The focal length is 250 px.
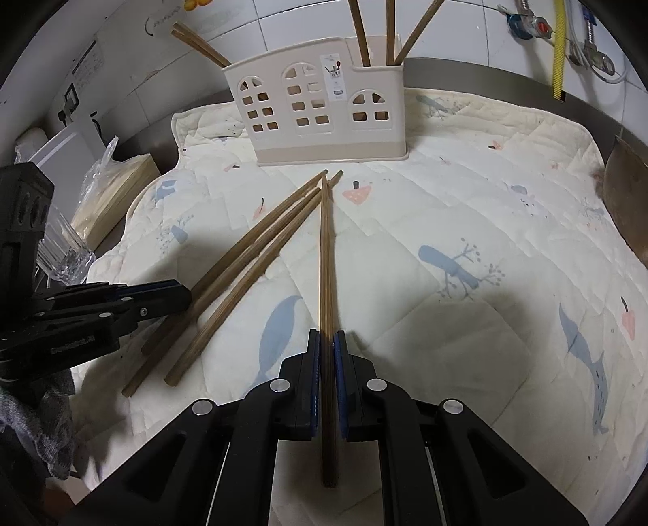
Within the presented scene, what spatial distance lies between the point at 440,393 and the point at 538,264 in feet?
0.394

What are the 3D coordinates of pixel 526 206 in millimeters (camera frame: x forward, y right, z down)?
(166, 186, -63)

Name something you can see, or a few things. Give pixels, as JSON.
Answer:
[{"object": "clear glass", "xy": [61, 251]}]

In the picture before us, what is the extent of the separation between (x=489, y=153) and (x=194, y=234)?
35.3 centimetres

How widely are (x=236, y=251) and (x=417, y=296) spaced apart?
0.138 metres

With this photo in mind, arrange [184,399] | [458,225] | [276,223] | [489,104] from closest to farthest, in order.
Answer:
1. [184,399]
2. [458,225]
3. [276,223]
4. [489,104]

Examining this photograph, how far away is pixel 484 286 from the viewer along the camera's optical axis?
130 mm

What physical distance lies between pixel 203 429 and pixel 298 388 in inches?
1.43

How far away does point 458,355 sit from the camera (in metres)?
0.109

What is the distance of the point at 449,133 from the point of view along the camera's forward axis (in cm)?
26.4

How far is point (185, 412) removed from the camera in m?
0.061

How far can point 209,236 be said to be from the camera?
217 millimetres

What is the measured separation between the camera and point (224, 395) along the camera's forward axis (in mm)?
120

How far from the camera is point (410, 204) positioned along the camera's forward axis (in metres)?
0.190

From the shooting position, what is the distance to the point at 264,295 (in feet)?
0.523

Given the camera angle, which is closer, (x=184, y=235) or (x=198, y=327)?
(x=198, y=327)

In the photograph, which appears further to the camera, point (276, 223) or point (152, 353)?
point (276, 223)

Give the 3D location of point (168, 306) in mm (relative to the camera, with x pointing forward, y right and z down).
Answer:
(142, -103, 21)
